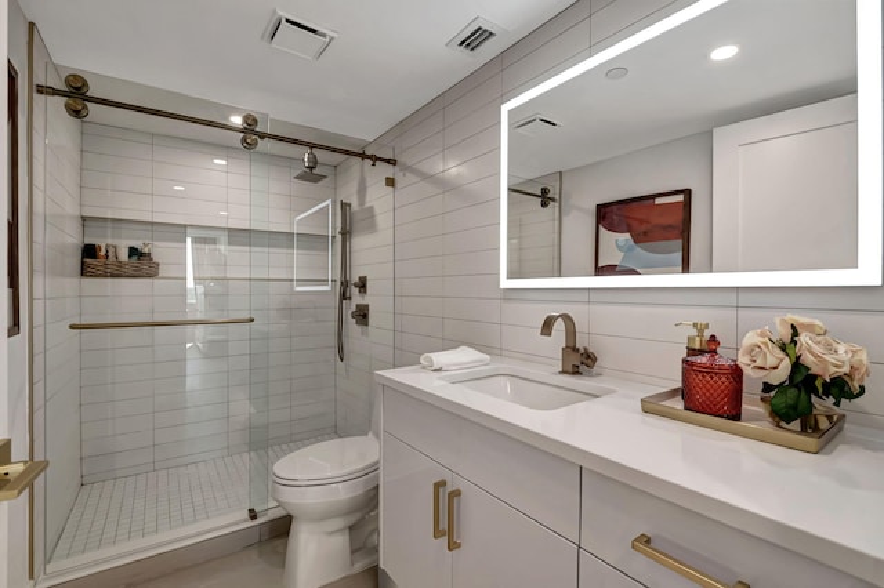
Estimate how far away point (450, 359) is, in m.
1.49
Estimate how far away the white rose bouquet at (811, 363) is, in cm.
73.7
